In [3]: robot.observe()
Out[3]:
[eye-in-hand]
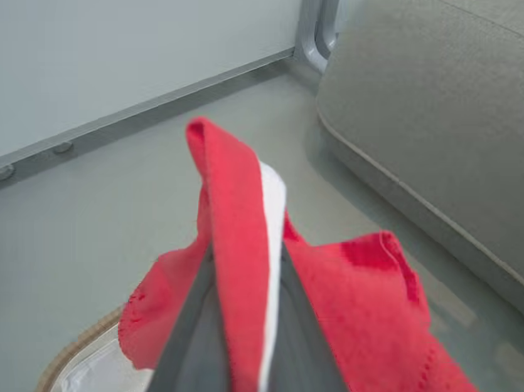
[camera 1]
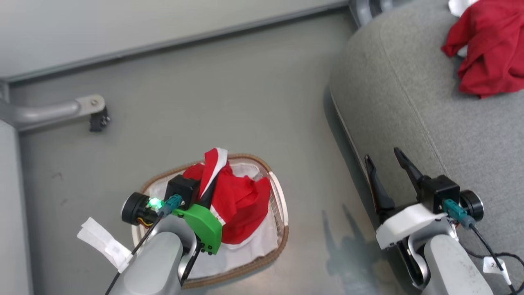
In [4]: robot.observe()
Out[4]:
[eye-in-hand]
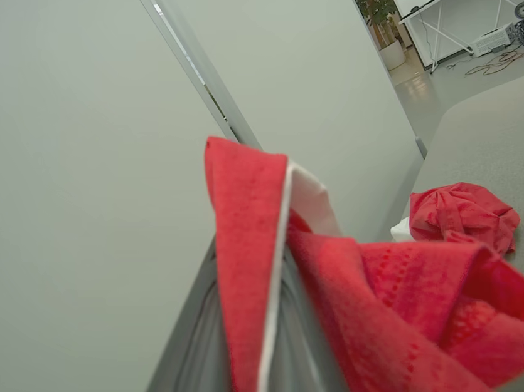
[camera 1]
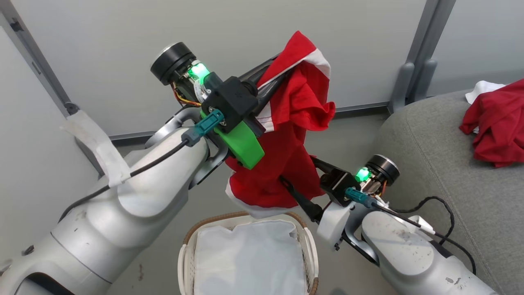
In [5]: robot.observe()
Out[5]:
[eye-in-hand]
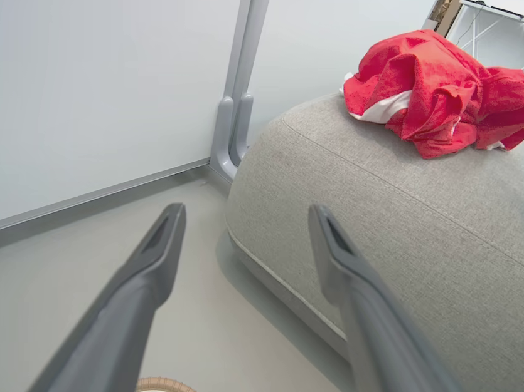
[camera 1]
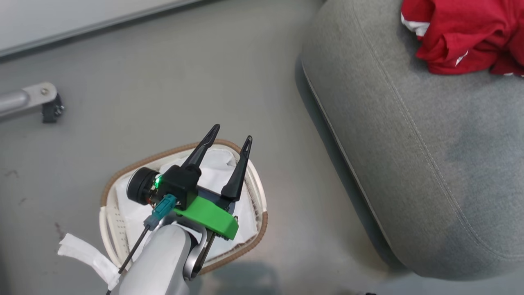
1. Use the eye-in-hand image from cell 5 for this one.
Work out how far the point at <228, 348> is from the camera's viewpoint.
48.2 cm.
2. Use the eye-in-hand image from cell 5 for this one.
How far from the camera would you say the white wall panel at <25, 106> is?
39.9 cm.
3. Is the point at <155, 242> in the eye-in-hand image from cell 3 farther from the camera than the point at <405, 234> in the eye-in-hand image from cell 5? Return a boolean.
True
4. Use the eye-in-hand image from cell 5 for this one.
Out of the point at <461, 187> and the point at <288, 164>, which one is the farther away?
The point at <288, 164>.
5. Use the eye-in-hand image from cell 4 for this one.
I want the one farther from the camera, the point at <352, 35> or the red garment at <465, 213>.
The point at <352, 35>.
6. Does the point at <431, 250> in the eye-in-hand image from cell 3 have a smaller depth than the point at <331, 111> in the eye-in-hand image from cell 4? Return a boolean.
True
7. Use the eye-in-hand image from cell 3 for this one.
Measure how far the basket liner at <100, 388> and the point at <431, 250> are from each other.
50.9 cm.
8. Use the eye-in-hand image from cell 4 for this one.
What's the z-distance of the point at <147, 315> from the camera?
51.4 cm.
